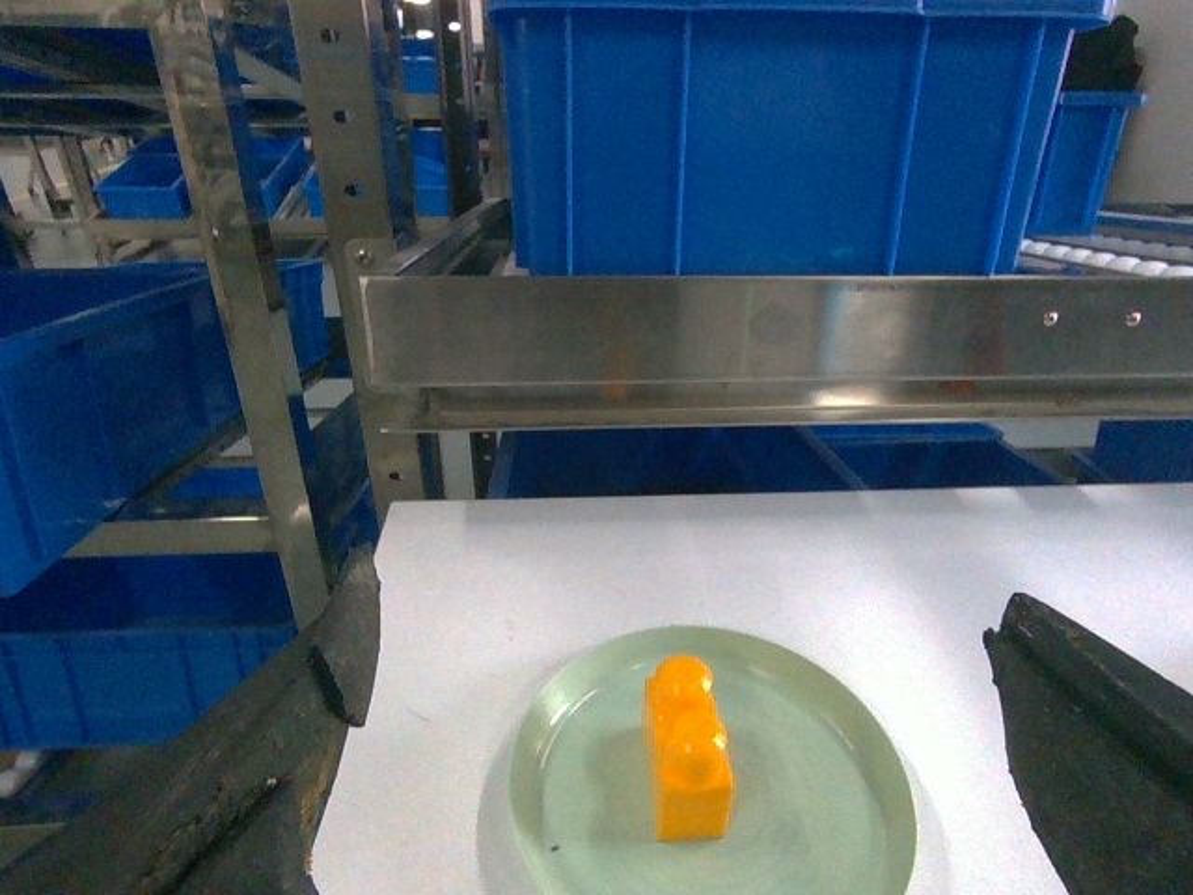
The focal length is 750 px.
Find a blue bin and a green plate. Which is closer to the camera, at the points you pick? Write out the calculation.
Blue bin: pixel (776, 135), depth ≈ 43.7 cm
Green plate: pixel (822, 825), depth ≈ 33.9 cm
Depths: 33.9 < 43.7
Answer: green plate
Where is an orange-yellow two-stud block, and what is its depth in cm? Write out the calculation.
Position in the image: (685, 735)
Opposite edges: (676, 656), (699, 838)
Apparent size = √((699 - 676)² + (838 - 656)²) = 183 px
True size ≈ 7.9 cm
Depth = focal length × true size / apparent size = 750 × 7.9 / 183 = 32.4 cm
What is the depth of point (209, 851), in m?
0.068
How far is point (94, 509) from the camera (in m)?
0.617
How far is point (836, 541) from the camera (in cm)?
52.9
